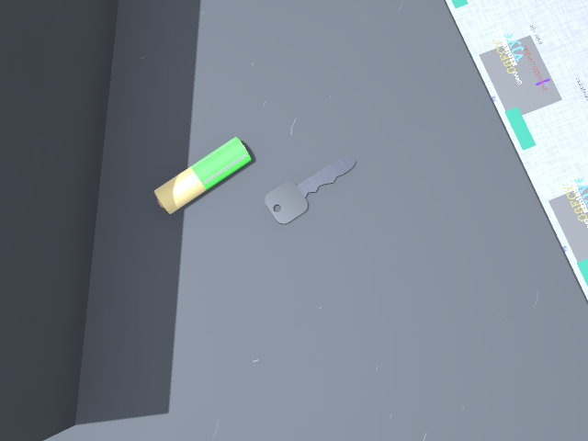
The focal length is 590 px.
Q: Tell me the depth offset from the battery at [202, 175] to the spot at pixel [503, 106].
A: 95.5 centimeters farther.
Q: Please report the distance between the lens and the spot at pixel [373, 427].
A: Roughly 28.5 centimeters from the viewpoint.
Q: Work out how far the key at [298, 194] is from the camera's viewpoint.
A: About 30.1 centimeters from the camera.
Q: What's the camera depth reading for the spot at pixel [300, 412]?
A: 28.6 centimeters or so.
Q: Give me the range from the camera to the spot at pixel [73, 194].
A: The spot at pixel [73, 194] sits about 27.2 centimeters away.
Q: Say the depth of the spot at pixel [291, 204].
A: It's 30.0 centimeters away.
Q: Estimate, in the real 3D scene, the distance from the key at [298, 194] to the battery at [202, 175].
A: They're about 4.9 centimeters apart.
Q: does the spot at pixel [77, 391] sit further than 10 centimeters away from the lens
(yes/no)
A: Yes.
